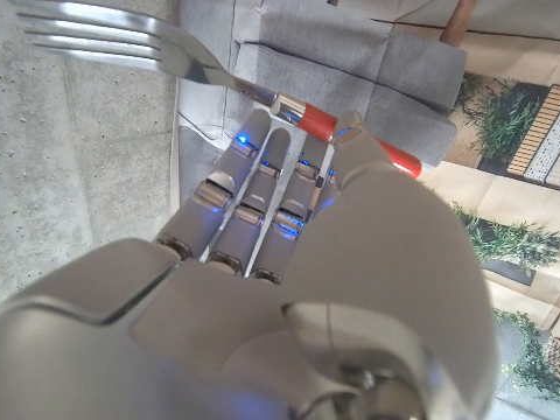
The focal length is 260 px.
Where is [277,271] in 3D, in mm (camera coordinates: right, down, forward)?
(-1, 25, 115)

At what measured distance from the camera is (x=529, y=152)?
1.231ft

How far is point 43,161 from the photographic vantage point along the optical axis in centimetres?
52.1

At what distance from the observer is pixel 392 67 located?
0.440m

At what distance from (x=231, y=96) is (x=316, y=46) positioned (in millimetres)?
210

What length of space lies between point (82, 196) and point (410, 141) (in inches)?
26.17

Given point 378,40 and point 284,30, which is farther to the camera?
point 284,30

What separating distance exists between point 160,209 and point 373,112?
700 millimetres

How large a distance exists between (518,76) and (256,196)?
17.86 inches

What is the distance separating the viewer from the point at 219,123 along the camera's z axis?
0.627 metres

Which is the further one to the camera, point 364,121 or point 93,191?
point 93,191

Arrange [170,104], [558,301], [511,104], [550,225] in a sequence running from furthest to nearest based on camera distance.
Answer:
[170,104]
[558,301]
[550,225]
[511,104]

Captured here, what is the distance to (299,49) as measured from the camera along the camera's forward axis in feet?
1.681

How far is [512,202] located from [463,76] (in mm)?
215

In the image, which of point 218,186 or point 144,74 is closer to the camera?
point 218,186

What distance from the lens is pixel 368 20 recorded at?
44.7 centimetres

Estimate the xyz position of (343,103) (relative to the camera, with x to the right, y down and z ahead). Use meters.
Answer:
(0.124, -0.189, 0.493)

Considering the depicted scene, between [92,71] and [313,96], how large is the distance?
0.428 meters

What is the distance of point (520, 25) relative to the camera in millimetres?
343

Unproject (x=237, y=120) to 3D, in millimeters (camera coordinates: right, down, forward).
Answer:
(-94, -188, 615)

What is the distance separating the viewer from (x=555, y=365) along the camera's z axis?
0.477 m

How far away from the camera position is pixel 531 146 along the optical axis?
0.372 metres

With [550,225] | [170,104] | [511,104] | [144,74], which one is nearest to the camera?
[511,104]
